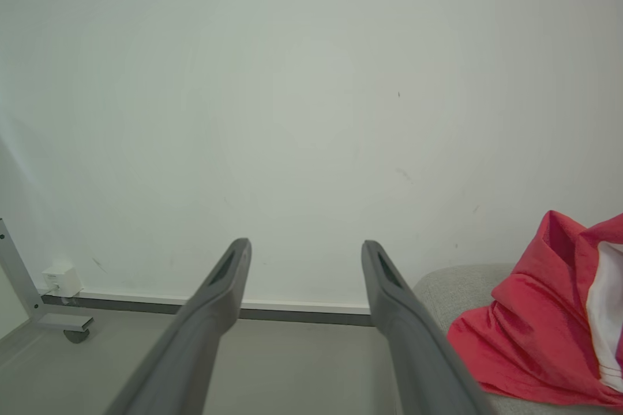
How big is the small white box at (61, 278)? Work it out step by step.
Real size ≈ 11.1 cm
Edges: (56, 265), (69, 297)
Apparent size = sqrt((69 - 56)^2 + (297 - 265)^2) = 35 px
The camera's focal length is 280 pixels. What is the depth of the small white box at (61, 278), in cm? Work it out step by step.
Distance = focal length * real size / apparent size = 280 * 11.1 / 35 = 88.8 cm
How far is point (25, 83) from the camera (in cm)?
66.7
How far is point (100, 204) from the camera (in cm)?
77.2
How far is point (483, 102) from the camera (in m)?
0.535
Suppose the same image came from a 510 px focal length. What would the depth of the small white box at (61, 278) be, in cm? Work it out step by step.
Distance = focal length * real size / apparent size = 510 * 11.1 / 35 = 161.7 cm
